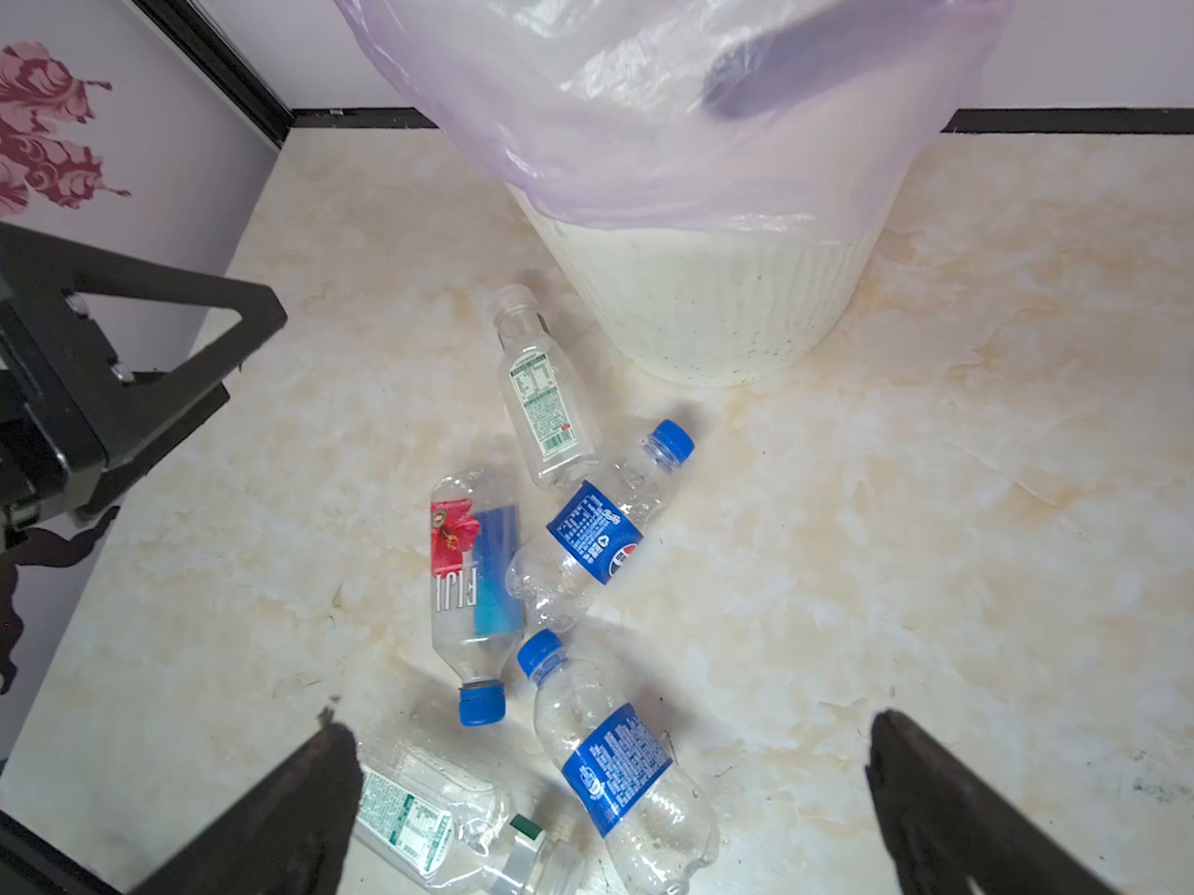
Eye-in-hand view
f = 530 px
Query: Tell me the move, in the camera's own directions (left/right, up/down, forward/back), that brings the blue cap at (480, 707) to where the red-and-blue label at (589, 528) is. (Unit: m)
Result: right 0.072; up 0.112; back 0.004
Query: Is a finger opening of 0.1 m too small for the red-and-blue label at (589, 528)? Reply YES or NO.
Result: NO
